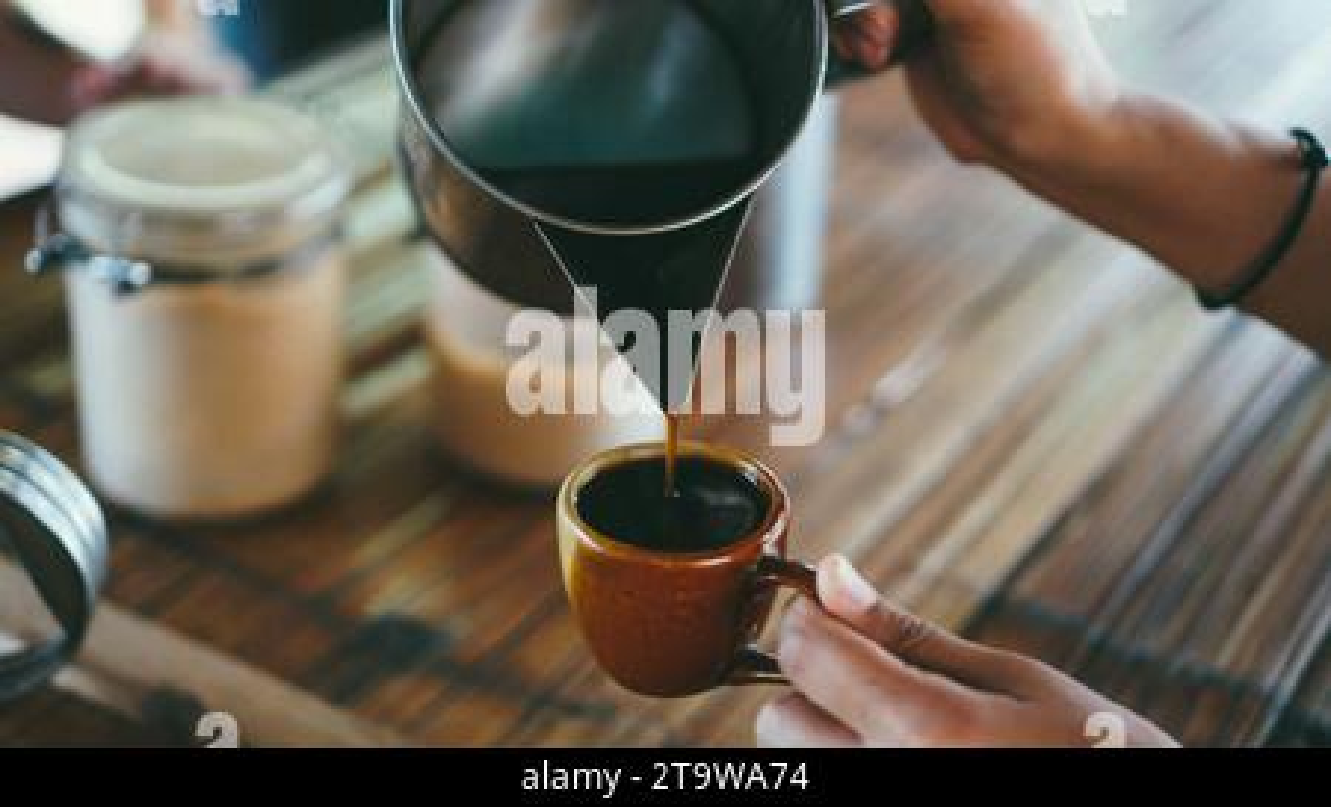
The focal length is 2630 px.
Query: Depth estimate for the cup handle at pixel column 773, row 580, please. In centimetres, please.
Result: 72.6
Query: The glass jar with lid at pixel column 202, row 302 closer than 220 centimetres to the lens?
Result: yes
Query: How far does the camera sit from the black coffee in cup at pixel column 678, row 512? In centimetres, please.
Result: 76.4
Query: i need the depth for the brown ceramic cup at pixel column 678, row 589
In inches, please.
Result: 28.4
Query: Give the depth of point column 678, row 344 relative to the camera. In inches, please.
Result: 30.2
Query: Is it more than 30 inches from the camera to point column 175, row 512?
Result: yes
